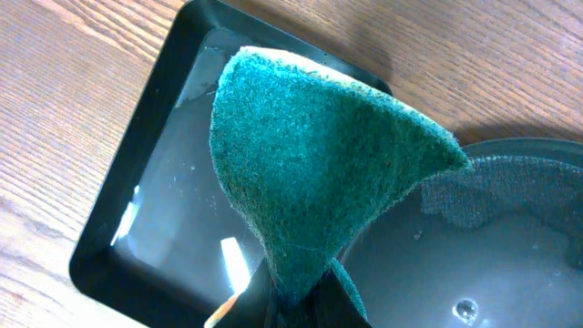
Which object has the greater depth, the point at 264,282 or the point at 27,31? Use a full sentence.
Measured from the camera, the farther of the point at 264,282 and the point at 27,31 is the point at 27,31.
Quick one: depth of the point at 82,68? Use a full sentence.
The distance between the camera and the point at 82,68 comes out to 283 mm.
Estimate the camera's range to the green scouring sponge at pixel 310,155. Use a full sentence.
The photo places the green scouring sponge at pixel 310,155 at a depth of 69 mm.
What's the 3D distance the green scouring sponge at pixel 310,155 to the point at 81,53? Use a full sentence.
The vector from the green scouring sponge at pixel 310,155 to the point at 81,53 has a length of 316 mm.
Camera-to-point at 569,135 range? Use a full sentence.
The range from the camera to the point at 569,135 is 264 mm.
